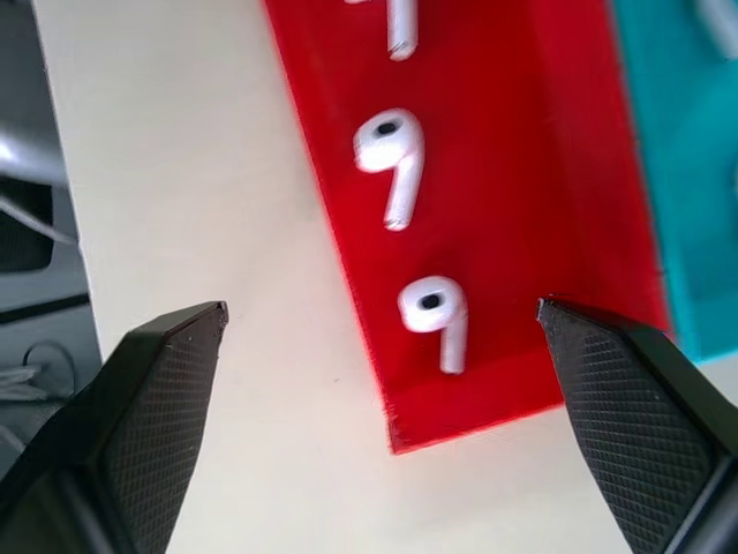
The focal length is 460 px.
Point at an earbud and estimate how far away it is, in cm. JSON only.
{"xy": [431, 302], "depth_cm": 13.6}
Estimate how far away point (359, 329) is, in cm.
14.3
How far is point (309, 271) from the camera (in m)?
0.143
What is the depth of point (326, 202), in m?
0.144
